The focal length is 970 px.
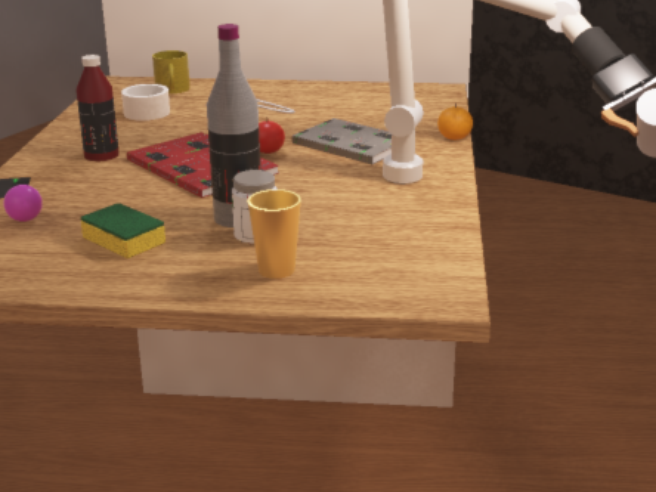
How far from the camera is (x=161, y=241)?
4.662 ft

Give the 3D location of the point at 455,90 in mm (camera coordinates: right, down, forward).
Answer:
(280, -340, 2102)

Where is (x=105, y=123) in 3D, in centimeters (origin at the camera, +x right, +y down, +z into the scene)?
(-39.3, -21.7, 171.0)

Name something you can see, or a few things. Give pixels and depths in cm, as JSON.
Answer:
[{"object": "bottle", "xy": [96, 113], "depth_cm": 169.5}, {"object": "book", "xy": [347, 141], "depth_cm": 177.2}, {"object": "cup", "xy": [275, 231], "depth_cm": 128.5}]

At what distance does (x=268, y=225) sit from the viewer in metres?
1.281

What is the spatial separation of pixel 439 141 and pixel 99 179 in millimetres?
627

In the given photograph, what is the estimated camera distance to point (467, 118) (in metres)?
1.787

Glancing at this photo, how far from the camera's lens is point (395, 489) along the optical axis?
7.672ft

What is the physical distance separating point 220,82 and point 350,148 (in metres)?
0.399

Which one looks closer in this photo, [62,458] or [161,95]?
[161,95]

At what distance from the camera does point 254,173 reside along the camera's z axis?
1.415 metres

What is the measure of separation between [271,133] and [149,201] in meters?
0.277

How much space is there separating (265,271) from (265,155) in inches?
18.61

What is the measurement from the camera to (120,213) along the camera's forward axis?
56.77 inches

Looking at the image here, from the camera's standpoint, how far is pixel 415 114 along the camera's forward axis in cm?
158.0

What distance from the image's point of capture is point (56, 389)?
2.738 m

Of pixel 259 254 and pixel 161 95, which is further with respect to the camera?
pixel 161 95
